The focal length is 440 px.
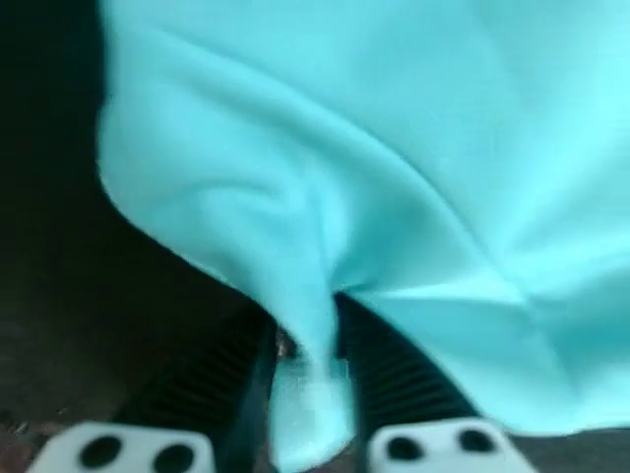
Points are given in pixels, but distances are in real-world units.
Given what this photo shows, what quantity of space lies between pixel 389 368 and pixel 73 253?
0.088m

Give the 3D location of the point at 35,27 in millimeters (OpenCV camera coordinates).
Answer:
(-58, -41, 87)

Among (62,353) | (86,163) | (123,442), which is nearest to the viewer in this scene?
(123,442)

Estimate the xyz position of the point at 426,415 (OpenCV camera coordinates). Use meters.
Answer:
(0.018, 0.034, 0.085)

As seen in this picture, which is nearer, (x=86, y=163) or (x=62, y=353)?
(x=86, y=163)

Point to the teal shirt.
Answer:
(374, 168)

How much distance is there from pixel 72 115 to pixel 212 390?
0.217 ft

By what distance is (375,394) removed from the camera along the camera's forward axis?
3.53 inches

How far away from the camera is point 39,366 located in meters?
0.149

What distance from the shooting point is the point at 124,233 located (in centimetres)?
11.4

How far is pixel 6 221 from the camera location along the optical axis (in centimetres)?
11.5

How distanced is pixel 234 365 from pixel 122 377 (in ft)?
0.236

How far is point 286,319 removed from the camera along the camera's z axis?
11.8cm

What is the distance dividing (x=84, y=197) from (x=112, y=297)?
0.107 feet

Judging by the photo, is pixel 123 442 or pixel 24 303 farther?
pixel 24 303

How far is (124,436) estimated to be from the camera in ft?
0.245

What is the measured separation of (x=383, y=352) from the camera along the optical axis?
0.102 meters

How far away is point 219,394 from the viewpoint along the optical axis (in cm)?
8.9
